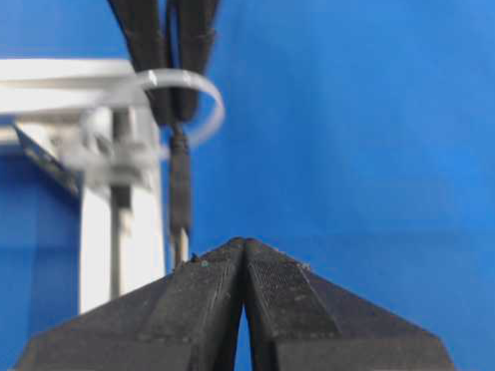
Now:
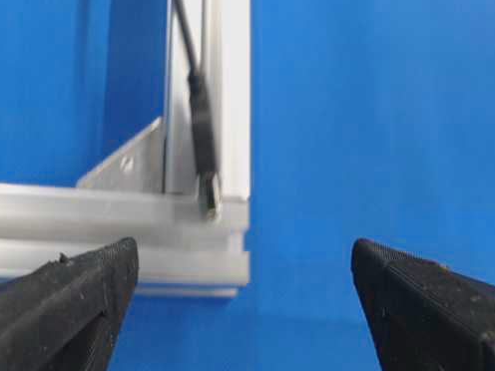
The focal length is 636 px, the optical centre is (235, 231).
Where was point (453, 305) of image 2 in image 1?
on the gripper
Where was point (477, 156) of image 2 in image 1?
out of view
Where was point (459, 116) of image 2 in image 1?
out of view
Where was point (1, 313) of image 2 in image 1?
on the gripper
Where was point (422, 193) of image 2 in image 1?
out of view
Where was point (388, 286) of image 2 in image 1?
on the gripper
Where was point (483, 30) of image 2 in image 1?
out of view
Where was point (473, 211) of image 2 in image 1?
out of view
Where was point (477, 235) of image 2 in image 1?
out of view
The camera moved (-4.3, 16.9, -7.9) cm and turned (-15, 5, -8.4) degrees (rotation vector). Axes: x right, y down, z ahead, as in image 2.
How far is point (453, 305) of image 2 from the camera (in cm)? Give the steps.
Same point in image 1: it moves with the camera, so can't triangulate
Estimated depth ≈ 10.1 cm
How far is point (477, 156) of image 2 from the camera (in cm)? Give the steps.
Same point in image 1: out of view, so can't triangulate
Estimated depth ≈ 29.2 cm
